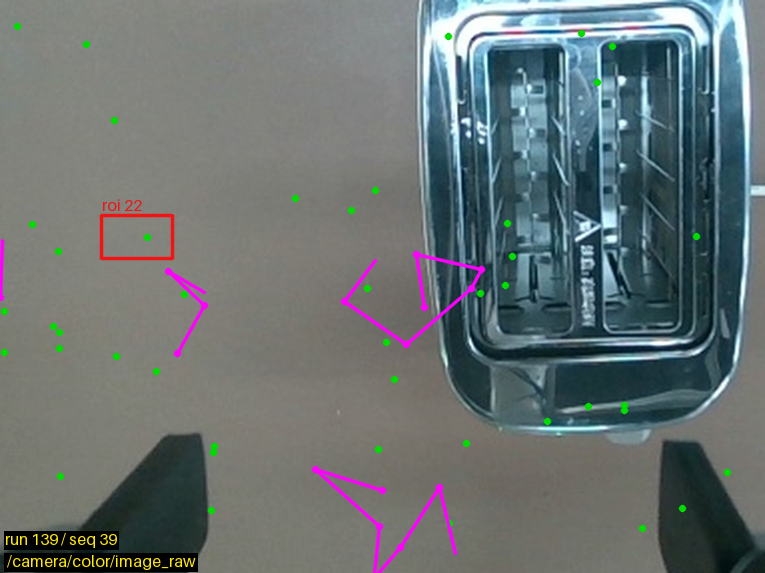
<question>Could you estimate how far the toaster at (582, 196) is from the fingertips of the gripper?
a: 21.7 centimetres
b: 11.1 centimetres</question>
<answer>a</answer>
